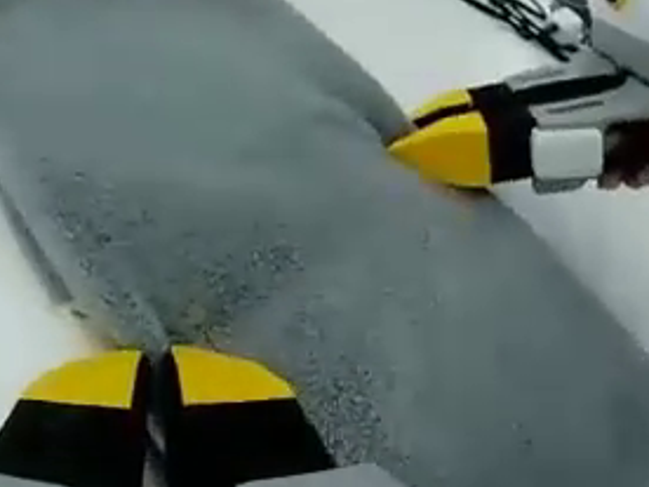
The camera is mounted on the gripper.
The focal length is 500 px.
**Question:** What's the distance to the grey towel located at (241, 165) from the camera position?
[A] 9.0 centimeters
[B] 16.6 centimeters
[C] 30.7 centimeters
[D] 56.7 centimeters
**Answer:** B

**Question:** i need the depth for the spot at (172, 121)
[A] 10.1 centimeters
[B] 26.8 centimeters
[C] 16.5 centimeters
**Answer:** C

**Question:** Which is closer: the spot at (90, 476), the spot at (15, 365)?
[A] the spot at (90, 476)
[B] the spot at (15, 365)
**Answer:** A

**Question:** Is the spot at (285, 403) more distant from the camera than 6 centimeters?
[A] Yes
[B] No
**Answer:** A

